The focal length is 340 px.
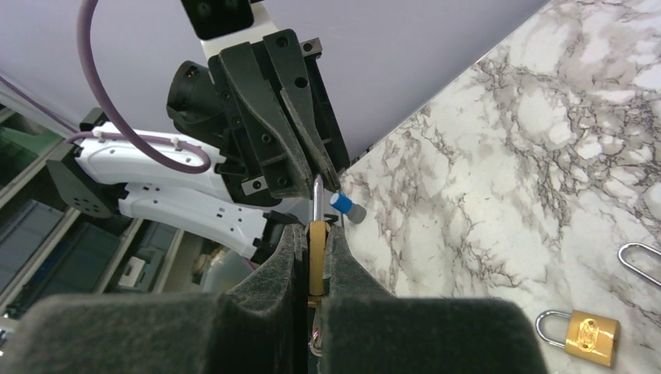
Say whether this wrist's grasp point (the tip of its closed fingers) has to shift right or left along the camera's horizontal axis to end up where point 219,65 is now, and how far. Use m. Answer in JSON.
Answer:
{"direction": "left", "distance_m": 0.068}

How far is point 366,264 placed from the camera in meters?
0.528

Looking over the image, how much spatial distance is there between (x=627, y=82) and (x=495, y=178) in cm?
16.8

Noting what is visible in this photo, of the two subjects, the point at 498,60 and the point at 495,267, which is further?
the point at 498,60

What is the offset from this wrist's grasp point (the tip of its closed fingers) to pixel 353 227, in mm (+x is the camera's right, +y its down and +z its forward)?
(43, 50, 454)

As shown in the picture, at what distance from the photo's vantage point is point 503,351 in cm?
3.0

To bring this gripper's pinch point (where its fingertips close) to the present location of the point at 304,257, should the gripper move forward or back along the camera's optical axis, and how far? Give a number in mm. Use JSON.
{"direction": "back", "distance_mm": 44}

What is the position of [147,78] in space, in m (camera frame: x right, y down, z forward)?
(-0.351, -0.211, 0.639)

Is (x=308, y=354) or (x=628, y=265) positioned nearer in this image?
(x=308, y=354)

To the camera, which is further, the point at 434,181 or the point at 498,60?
the point at 498,60

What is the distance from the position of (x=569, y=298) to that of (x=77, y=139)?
55.2 cm

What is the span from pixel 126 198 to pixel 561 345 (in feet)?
1.685

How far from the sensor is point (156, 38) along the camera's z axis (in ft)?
1.940

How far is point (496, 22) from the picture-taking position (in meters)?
0.604

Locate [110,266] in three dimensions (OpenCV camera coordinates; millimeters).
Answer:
(-1303, 453, 1968)

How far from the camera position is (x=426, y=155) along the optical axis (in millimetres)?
558

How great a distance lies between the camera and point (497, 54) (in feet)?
1.836

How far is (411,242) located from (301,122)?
1.127 feet

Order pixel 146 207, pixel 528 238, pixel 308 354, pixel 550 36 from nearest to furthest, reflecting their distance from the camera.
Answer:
pixel 308 354, pixel 528 238, pixel 146 207, pixel 550 36

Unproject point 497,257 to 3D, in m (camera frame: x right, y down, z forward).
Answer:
(0.184, 0.076, 0.374)

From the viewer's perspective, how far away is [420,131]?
0.608m

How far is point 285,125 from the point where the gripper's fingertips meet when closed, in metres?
0.067

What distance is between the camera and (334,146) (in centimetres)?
23.0

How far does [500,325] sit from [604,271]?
1.144 ft

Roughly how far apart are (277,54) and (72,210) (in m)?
2.343

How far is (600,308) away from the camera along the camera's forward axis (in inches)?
11.09

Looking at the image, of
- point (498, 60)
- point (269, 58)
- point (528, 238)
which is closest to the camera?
point (269, 58)
